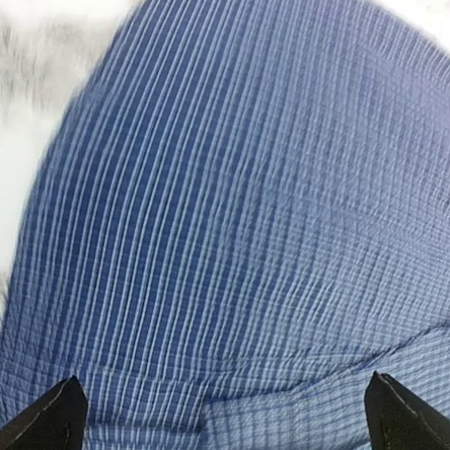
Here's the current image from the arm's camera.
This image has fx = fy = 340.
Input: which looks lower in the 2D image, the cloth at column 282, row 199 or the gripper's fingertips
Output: The gripper's fingertips.
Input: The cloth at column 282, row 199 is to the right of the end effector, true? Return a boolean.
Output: True
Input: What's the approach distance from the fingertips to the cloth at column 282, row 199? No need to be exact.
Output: 0.12 meters.
